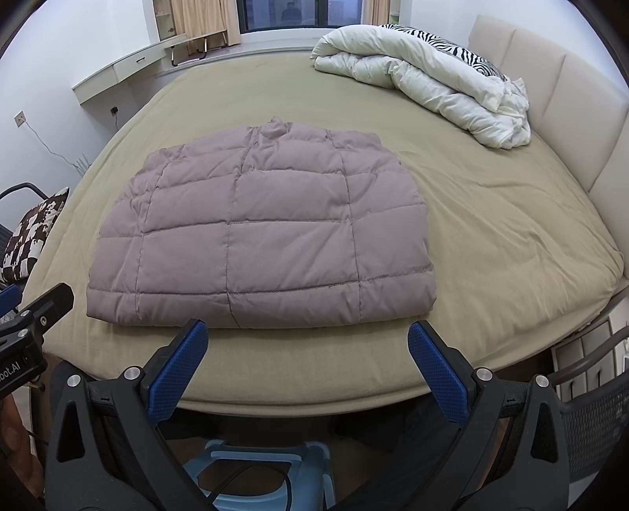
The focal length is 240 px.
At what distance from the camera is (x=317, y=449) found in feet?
1.847

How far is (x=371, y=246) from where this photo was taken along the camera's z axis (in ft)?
0.872

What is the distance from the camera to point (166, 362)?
0.077m

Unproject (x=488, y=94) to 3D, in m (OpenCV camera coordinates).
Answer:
(0.551, -0.482, 0.467)

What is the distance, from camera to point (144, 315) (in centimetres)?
24.7

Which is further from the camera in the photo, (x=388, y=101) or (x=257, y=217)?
(x=388, y=101)

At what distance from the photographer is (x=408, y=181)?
0.990ft

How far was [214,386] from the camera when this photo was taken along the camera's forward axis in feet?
0.812

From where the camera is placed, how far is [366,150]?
1.158ft

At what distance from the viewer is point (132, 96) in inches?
67.60

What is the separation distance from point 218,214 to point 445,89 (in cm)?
81.3

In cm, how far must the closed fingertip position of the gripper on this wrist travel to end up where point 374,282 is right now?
14.3

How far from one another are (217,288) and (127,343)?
0.195 meters

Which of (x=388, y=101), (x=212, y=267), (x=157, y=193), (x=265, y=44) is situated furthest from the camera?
(x=265, y=44)

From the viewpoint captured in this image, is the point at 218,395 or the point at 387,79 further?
the point at 387,79

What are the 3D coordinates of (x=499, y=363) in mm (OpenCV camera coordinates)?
(278, 160, 244)

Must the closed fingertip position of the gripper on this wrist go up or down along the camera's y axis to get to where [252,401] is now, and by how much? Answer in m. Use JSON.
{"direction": "down", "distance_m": 0.139}

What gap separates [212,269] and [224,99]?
77.4cm

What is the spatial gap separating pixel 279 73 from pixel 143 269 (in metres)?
1.074

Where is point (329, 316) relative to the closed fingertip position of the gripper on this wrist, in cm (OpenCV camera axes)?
(2.2, 3.1, 12.3)

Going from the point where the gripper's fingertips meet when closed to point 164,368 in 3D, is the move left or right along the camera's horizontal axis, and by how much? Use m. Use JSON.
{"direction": "left", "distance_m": 0.056}

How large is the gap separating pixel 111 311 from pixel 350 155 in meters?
0.408

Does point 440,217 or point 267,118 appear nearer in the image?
point 440,217

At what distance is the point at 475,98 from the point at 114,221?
966 mm

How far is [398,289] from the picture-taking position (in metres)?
0.250

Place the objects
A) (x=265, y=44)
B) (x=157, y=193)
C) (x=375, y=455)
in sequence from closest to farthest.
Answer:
1. (x=157, y=193)
2. (x=375, y=455)
3. (x=265, y=44)

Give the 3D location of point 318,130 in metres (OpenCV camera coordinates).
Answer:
(0.017, -0.205, 0.375)
